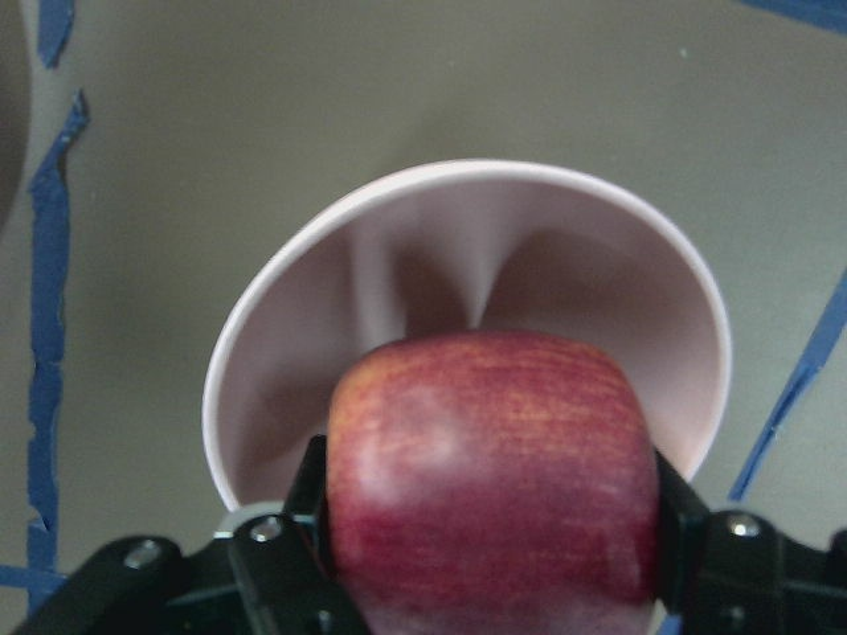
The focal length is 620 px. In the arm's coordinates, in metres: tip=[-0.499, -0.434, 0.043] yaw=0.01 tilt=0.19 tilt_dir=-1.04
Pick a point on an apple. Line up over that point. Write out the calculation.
Apple: pixel (490, 478)
Where the gripper would land: (478, 465)
Offset right in the picture ≈ -0.003 m
Offset up in the picture ≈ 0.022 m (measured parallel to the ground, though from here the point appears below the landing spot)
Picture right, in the arm's axes = (cos(yaw), sin(yaw)) = (cos(0.01), sin(0.01)) = (1.000, 0.010)
Picture up, in the arm's axes = (-sin(yaw), cos(yaw)) = (-0.010, 1.000)
Move = offset right · picture right + offset up · picture up = -0.003 · (1.000, 0.010) + 0.022 · (-0.010, 1.000) = (-0.003, 0.022) m
Target = tip + move = (-0.499, -0.434) + (-0.003, 0.022) = (-0.502, -0.412) m
Distance to move = √((-0.003)² + 0.022²) = 0.022 m
Already lined up (within 0.02 m)? 0.022 ≥ 0.02, so no
